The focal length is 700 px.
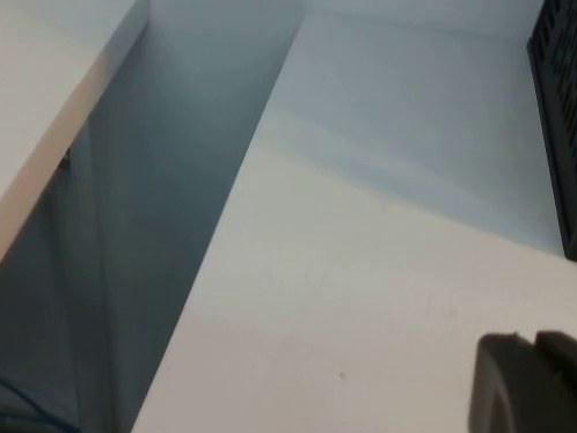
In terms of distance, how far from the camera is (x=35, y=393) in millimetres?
992

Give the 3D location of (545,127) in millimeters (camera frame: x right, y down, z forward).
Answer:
(175, -61, 491)

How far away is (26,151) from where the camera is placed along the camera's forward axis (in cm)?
40.8

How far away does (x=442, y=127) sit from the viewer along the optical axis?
1.584 feet

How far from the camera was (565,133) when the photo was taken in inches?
17.46

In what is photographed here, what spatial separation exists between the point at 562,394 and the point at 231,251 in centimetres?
28.0

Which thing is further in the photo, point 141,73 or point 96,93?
point 141,73

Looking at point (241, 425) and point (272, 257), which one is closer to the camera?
point (241, 425)

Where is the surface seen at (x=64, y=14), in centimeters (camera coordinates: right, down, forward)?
(-17.8, -16.1, 54.7)

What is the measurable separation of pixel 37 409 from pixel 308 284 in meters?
0.809

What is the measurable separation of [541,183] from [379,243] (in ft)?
0.426

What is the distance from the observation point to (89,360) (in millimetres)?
845

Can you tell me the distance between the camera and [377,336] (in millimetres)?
333

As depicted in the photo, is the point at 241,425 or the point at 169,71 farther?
the point at 169,71

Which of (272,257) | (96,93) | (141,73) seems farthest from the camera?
(141,73)

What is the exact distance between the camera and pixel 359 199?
41.2 centimetres

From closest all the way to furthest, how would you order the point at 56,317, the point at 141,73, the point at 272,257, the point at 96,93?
1. the point at 272,257
2. the point at 96,93
3. the point at 141,73
4. the point at 56,317

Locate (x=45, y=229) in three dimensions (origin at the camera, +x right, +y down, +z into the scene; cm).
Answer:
(-26.9, 1.5, 76.7)

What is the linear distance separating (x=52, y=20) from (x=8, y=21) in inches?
1.28

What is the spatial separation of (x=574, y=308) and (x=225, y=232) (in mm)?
182

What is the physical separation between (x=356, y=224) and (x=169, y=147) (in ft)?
1.162

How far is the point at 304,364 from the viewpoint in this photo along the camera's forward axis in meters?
0.315

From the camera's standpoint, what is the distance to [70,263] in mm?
739
